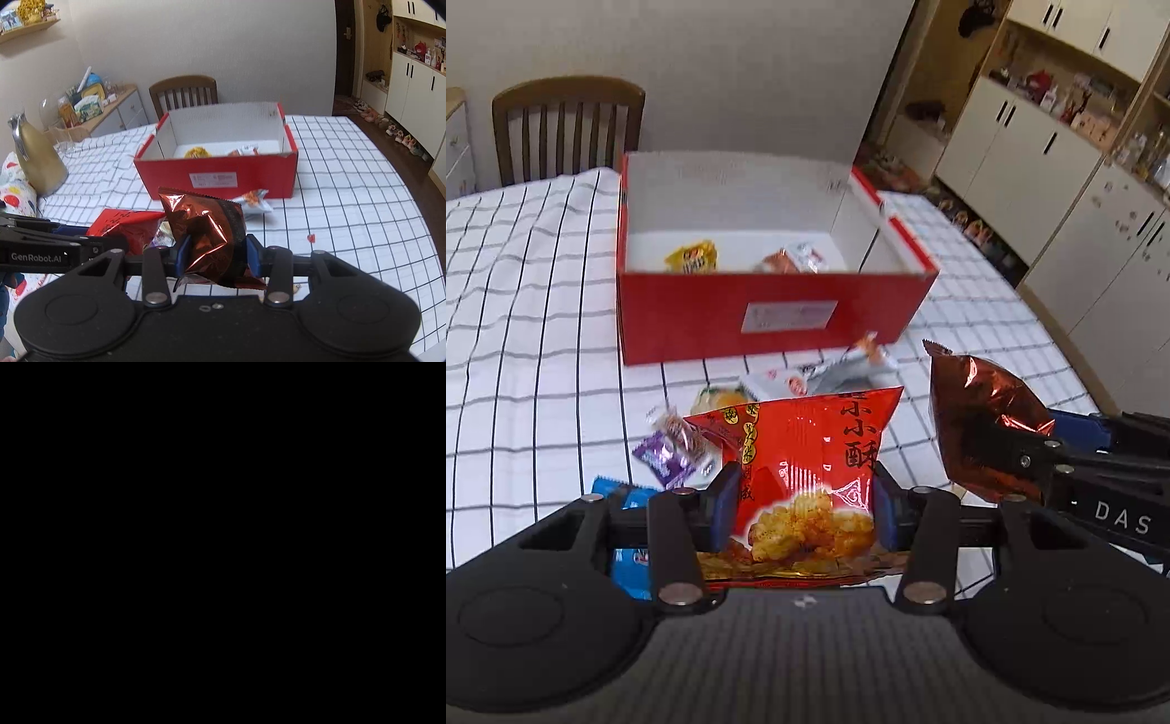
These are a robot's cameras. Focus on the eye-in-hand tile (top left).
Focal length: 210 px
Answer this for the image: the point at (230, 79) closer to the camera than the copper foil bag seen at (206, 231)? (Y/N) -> N.
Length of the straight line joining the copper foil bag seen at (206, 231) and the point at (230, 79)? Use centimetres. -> Approx. 120.8 centimetres.
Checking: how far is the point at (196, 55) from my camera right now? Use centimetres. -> Approx. 101.1 centimetres.
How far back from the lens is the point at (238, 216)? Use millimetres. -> Approx. 138 millimetres.
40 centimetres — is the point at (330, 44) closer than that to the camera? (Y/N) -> N.
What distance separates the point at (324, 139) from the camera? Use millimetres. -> Approx. 490 millimetres.
